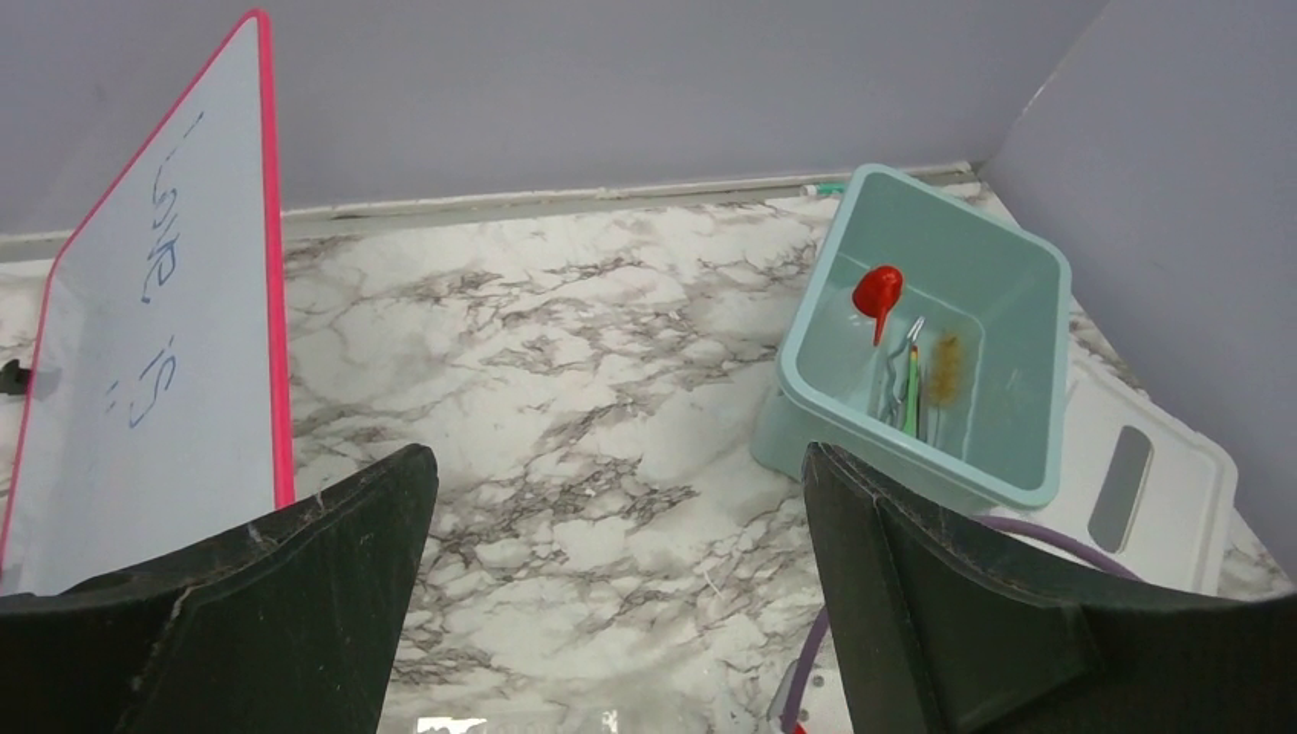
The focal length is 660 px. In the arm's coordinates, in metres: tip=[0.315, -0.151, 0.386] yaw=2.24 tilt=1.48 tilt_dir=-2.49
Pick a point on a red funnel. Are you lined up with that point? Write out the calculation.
Red funnel: pixel (875, 294)
Spot straight below the gripper: (524, 710)
Error right in the picture ≈ 0.240 m
Error up in the picture ≈ 0.284 m
Picture right, in the arm's axes = (cos(yaw), sin(yaw)) = (cos(2.24), sin(2.24)) = (-0.620, 0.784)
Picture up, in the arm's axes = (-sin(yaw), cos(yaw)) = (-0.784, -0.620)
Move = error right × picture right + error up × picture up = 0.240 × (-0.620, 0.784) + 0.284 × (-0.784, -0.620) = (-0.371, 0.012) m
Goal = tip + move = (0.315, -0.151) + (-0.371, 0.012) = (-0.056, -0.139) m
Length of the move = √((-0.371)² + 0.012²) = 0.371 m
Lined up (within 0.02 m)? 0.371 ≥ 0.02, so no
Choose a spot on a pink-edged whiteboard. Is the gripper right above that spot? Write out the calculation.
Pink-edged whiteboard: pixel (155, 442)
Spot straight below the gripper: (524, 710)
Error right in the picture ≈ -0.200 m
Error up in the picture ≈ 0.091 m
Picture right, in the arm's axes = (cos(yaw), sin(yaw)) = (cos(2.24), sin(2.24)) = (-0.620, 0.784)
Picture up, in the arm's axes = (-sin(yaw), cos(yaw)) = (-0.784, -0.620)
Move = error right × picture right + error up × picture up = -0.200 × (-0.620, 0.784) + 0.091 × (-0.784, -0.620) = (0.053, -0.213) m
Goal = tip + move = (0.315, -0.151) + (0.053, -0.213) = (0.368, -0.364) m
Length of the move = √(0.053² + (-0.213)²) = 0.219 m
Lined up (within 0.02 m)? 0.219 ≥ 0.02, so no
